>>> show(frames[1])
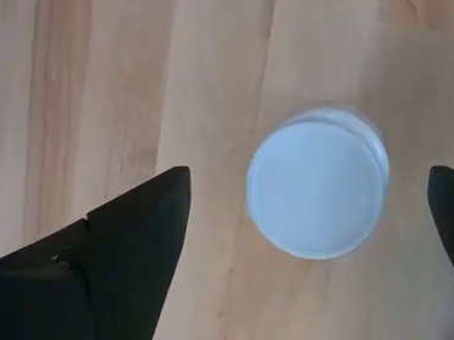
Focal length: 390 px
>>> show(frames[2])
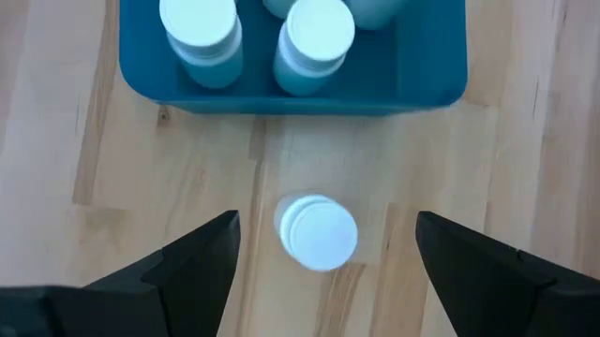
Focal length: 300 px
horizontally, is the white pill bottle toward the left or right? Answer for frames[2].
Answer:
left
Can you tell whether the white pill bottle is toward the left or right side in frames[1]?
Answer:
right
